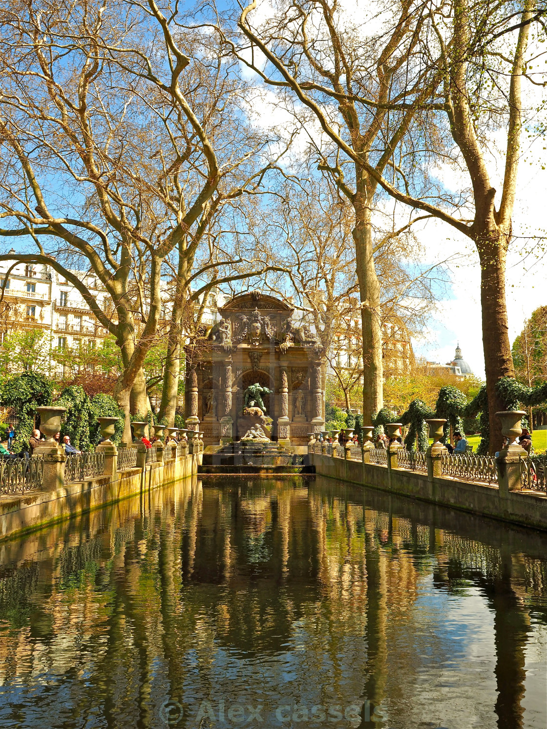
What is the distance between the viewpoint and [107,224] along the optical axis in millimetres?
25594

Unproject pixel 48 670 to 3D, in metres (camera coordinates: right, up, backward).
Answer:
(-1.50, -2.04, -4.66)

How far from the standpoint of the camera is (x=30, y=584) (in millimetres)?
7176

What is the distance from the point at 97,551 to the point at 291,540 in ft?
9.20

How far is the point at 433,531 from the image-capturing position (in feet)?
36.6

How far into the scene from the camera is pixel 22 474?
10602mm

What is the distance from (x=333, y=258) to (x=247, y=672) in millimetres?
34410

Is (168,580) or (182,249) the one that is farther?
(182,249)

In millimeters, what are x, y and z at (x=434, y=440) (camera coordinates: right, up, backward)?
(3821, -1798, -16578)

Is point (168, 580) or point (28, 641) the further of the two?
point (168, 580)

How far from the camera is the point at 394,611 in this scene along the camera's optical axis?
6180mm

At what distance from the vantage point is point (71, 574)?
7723 millimetres

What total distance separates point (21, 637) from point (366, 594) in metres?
3.18

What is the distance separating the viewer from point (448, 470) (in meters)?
15.8

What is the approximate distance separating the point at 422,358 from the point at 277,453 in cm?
3121

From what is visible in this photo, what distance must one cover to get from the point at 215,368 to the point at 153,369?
9.27 meters

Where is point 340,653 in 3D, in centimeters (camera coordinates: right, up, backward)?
(48, -207, -501)

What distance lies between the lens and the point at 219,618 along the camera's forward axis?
5953 mm

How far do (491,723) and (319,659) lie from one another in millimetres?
1365

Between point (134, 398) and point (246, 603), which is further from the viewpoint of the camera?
point (134, 398)

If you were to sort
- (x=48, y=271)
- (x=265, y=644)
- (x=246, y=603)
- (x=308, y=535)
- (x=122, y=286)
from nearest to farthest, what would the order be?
(x=265, y=644) → (x=246, y=603) → (x=308, y=535) → (x=122, y=286) → (x=48, y=271)

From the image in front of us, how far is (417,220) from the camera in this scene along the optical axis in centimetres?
2483

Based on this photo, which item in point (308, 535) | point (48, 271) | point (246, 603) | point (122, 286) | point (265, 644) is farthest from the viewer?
point (48, 271)
